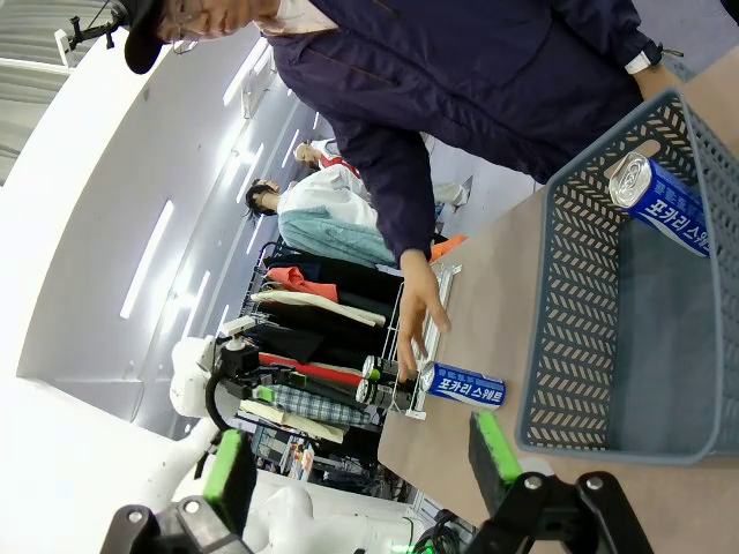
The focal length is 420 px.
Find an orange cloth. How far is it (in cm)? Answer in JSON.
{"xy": [289, 276], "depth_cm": 195.6}
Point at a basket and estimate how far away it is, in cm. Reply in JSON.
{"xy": [632, 380], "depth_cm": 38.4}
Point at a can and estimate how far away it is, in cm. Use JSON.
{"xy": [642, 187], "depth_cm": 29.3}
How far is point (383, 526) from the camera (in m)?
0.930
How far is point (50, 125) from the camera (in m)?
1.717
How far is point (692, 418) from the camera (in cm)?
28.8
